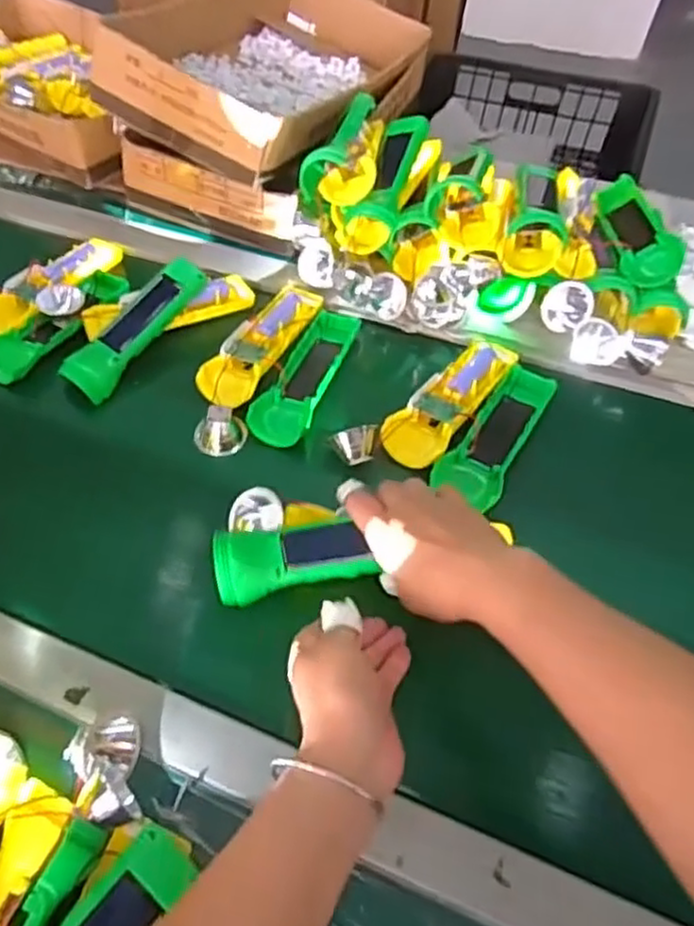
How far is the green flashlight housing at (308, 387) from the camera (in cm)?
62.5
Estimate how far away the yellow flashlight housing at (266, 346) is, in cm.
64.8
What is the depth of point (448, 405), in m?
0.59
